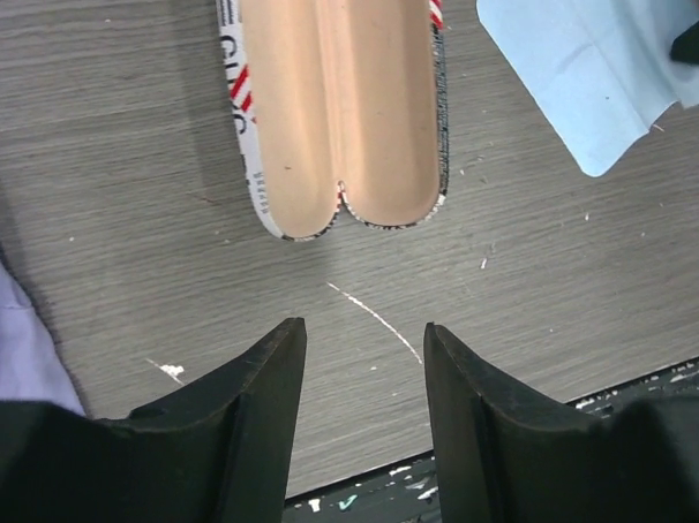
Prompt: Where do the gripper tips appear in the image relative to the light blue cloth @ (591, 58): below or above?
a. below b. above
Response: a

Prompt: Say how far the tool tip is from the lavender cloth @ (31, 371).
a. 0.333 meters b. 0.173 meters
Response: b

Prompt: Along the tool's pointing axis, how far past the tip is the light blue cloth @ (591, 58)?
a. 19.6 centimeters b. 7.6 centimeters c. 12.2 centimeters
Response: a

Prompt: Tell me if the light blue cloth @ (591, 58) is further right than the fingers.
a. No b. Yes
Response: b

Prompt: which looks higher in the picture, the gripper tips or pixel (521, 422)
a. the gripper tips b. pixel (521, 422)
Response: a

